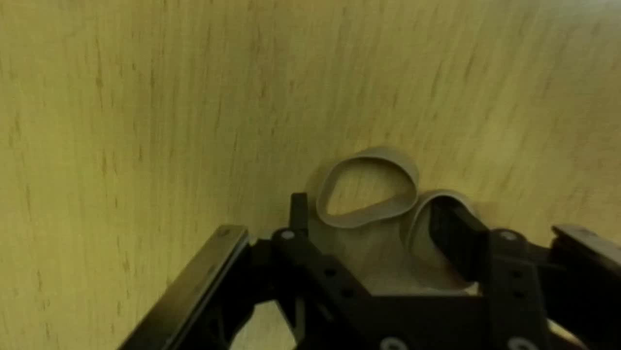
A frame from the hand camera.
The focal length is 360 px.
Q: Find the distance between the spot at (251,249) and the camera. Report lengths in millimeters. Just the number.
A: 120
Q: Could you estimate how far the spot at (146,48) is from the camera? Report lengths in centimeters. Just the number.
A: 17.5
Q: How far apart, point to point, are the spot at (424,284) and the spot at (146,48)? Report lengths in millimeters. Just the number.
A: 183
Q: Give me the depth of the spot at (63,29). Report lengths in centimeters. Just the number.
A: 18.3
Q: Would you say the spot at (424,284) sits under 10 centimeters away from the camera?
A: No.
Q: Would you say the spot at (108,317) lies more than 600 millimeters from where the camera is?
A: No.
